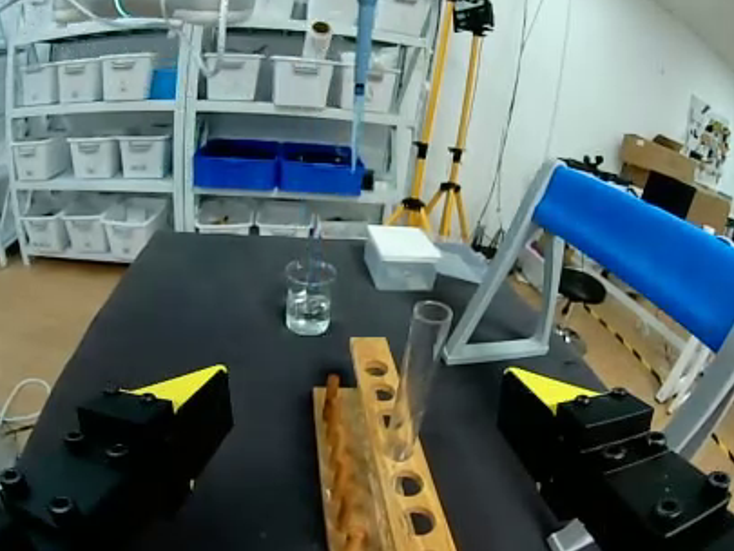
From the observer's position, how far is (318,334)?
1.646ft

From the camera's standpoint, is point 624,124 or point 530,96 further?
point 624,124

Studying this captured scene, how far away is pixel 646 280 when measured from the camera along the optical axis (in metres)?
0.245

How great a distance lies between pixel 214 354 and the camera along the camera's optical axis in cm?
43.1

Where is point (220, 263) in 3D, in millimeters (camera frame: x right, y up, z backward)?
(-255, 17, -633)

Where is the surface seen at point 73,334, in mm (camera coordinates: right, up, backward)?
(-1343, -307, -1365)

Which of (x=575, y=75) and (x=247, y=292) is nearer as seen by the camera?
(x=247, y=292)

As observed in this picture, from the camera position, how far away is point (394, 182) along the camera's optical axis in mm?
2241

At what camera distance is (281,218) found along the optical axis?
213.9cm

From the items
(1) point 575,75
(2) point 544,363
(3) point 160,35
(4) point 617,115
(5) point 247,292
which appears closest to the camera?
(2) point 544,363

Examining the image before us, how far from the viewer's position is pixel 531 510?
283 mm

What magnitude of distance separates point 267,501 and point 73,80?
2108 millimetres

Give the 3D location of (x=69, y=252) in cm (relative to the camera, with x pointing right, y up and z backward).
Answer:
(-173.7, 8.5, -173.9)

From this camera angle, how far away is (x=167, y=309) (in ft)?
1.608

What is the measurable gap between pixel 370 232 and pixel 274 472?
45.4cm

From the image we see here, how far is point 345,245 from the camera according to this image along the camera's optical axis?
30.31 inches

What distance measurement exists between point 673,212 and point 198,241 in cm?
216.9

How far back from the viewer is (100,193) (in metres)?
1.904

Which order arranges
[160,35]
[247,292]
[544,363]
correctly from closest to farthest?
[544,363] → [247,292] → [160,35]

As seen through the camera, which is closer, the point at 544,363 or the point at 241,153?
the point at 544,363

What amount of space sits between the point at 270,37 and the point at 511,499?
225.3 cm

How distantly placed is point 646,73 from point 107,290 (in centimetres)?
439.8

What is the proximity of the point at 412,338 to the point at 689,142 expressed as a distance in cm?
454.9
